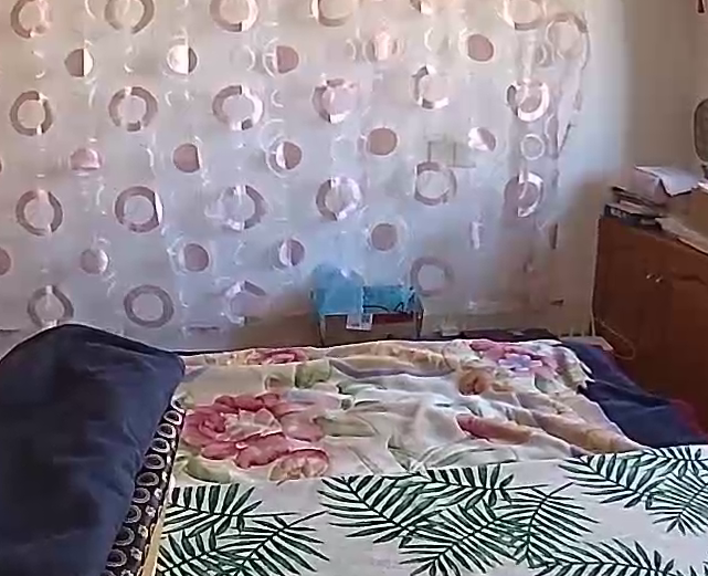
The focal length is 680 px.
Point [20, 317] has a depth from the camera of 2.024m.
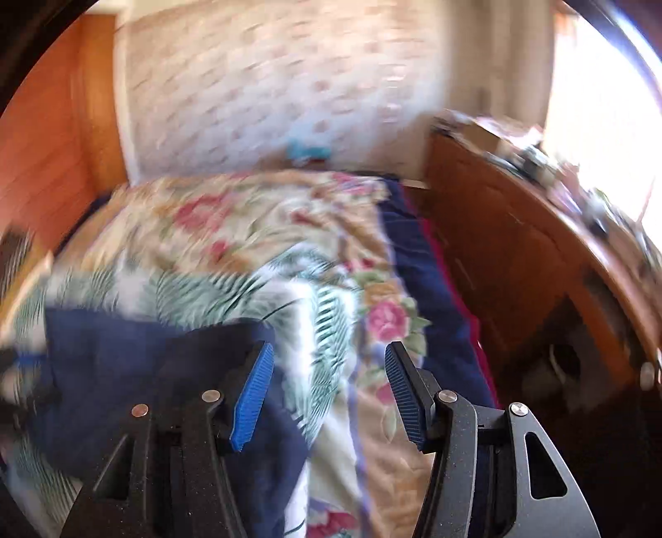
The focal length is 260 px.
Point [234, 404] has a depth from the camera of 0.072m.
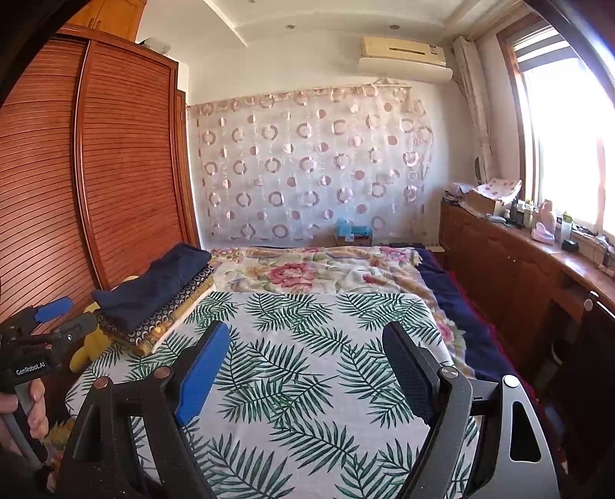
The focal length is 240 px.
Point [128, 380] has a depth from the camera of 0.307m.
